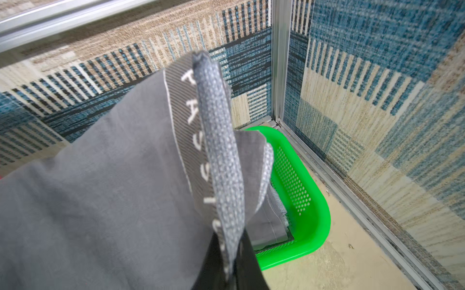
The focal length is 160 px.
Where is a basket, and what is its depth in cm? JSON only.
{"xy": [299, 192], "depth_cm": 34.0}
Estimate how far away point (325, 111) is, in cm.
39.7
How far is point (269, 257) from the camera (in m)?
0.25
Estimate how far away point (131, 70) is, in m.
0.35
